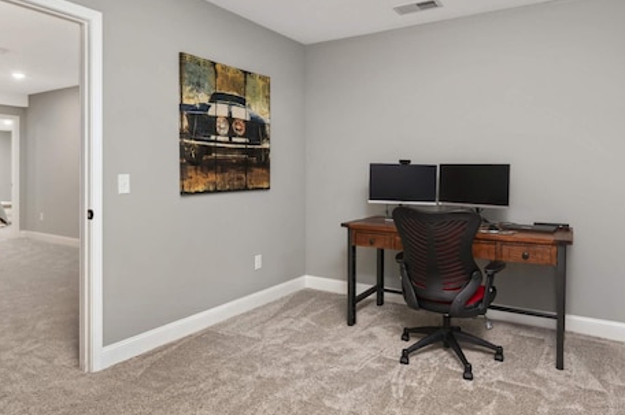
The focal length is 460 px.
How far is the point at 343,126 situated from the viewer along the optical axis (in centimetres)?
428

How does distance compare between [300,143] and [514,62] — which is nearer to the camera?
[514,62]

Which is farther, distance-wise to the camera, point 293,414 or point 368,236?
point 368,236

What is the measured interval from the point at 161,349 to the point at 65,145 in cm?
527

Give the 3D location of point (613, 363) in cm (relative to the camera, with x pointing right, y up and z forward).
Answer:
(183, -95, 283)

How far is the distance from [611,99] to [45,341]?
4220 millimetres

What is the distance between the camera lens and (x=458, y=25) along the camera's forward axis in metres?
3.63

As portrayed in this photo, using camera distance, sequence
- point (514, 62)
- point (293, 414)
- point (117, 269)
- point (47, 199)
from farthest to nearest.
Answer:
point (47, 199) → point (514, 62) → point (117, 269) → point (293, 414)

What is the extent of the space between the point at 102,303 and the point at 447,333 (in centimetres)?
212

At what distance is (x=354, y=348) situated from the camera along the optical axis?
121 inches

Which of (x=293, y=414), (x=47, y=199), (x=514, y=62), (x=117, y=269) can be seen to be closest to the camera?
(x=293, y=414)

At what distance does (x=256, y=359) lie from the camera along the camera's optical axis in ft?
9.46

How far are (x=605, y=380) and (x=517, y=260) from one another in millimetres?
773

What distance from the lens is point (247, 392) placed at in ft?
8.12

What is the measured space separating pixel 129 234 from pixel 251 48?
186 cm

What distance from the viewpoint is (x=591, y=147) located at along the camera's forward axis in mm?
3205

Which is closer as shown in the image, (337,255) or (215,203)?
(215,203)

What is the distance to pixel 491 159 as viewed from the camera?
11.8ft

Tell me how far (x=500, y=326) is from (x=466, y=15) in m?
2.45

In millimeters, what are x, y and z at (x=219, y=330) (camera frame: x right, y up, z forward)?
(-671, -891, 3388)

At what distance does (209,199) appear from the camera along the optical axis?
346 cm

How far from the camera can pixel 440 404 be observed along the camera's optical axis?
7.72 ft

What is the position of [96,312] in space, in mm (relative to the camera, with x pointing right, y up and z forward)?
(-1250, -607, 2700)
